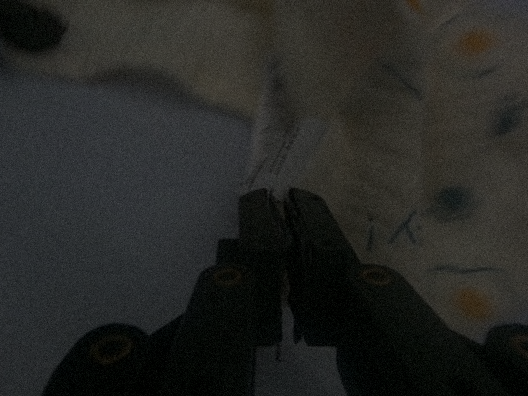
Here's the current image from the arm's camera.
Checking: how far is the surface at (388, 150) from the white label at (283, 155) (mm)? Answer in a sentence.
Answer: Taking depth into account, the surface at (388, 150) and the white label at (283, 155) are 37 millimeters apart.
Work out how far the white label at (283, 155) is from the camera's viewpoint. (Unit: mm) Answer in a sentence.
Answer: In camera coordinates, the white label at (283, 155) has a depth of 120 millimeters.
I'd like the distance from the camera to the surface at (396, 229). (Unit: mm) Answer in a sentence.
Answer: The surface at (396, 229) lies at roughly 107 millimeters from the camera.
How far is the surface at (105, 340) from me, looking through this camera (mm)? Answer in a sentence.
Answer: The surface at (105, 340) is at a depth of 56 millimeters.
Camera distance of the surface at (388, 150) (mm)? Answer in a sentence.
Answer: The surface at (388, 150) is at a depth of 124 millimeters.
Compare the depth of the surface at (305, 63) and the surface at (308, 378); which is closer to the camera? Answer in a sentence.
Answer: Between the surface at (308, 378) and the surface at (305, 63), the nearer to the camera turns out to be the surface at (308, 378).
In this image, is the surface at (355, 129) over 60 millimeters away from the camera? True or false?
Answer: True.
